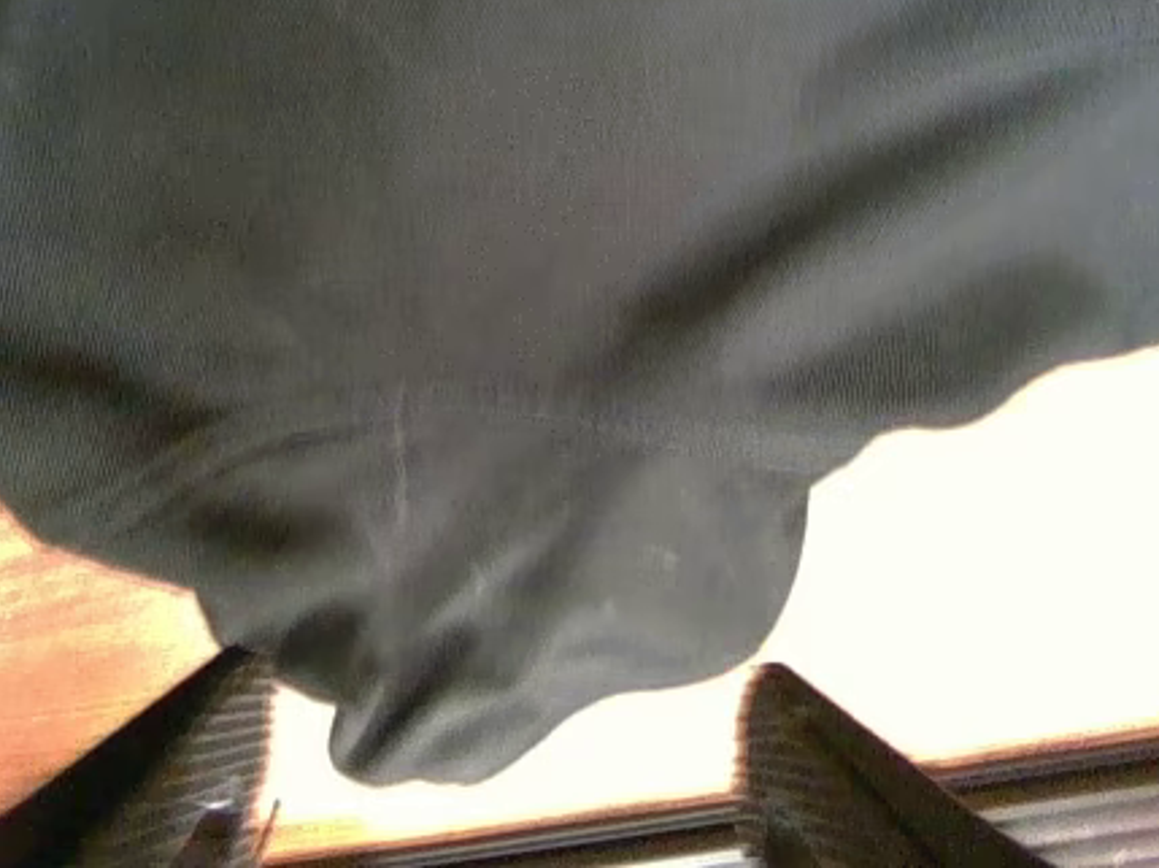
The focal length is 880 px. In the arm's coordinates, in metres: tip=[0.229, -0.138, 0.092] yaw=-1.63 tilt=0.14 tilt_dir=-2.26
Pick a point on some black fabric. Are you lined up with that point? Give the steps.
Black fabric: at (403, 233)
Going straight down, the gripper lands at: (452, 294)
Offset right in the picture ≈ -0.010 m
Offset up in the picture ≈ 0.013 m
Picture right, in the arm's axes = (cos(yaw), sin(yaw)) = (cos(-1.63), sin(-1.63)) = (-0.059, -0.998)
Picture up, in the arm's axes = (-sin(yaw), cos(yaw)) = (0.998, -0.059)
Move = offset right × picture right + offset up × picture up = -0.010 × (-0.059, -0.998) + 0.013 × (0.998, -0.059) = (0.014, 0.009) m
Target = tip + move = (0.229, -0.138) + (0.014, 0.009) = (0.243, -0.129) m
Length of the move = √(0.014² + 0.009²) = 0.017 m
Lined up (within 0.02 m)? 0.017 < 0.02, so yes
